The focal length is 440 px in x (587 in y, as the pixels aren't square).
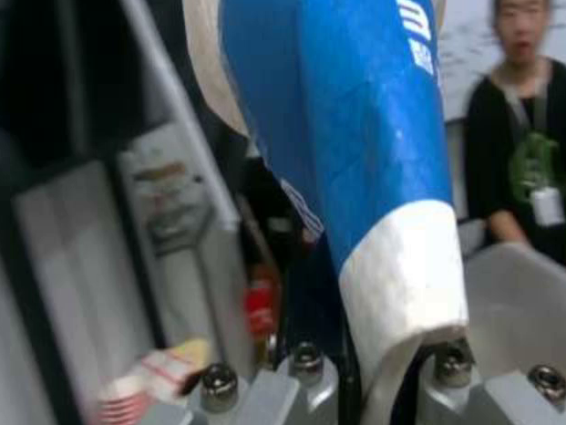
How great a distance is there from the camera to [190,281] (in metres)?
1.768

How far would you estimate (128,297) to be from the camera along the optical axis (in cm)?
129.0

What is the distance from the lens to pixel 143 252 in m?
1.348

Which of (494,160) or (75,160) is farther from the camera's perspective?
(494,160)

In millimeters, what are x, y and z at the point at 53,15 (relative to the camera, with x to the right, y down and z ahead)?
(-442, -283, 901)

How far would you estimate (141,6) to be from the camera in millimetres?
1060

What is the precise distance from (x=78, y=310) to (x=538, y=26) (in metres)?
1.548

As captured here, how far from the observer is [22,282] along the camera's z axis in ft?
2.645

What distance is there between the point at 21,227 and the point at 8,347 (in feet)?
0.600

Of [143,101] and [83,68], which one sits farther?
[143,101]

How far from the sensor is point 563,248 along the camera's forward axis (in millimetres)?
1611

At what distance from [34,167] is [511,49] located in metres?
1.491

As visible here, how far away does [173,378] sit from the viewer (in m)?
1.215

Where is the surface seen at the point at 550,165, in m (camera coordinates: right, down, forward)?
(1.011, -0.134, 1.611)

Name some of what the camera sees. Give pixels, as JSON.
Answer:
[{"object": "cup", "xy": [344, 101]}]

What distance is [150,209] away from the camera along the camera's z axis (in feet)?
6.024

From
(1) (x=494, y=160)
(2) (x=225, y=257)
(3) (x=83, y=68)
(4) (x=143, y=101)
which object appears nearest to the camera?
(3) (x=83, y=68)

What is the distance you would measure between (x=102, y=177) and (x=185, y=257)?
54.1 centimetres
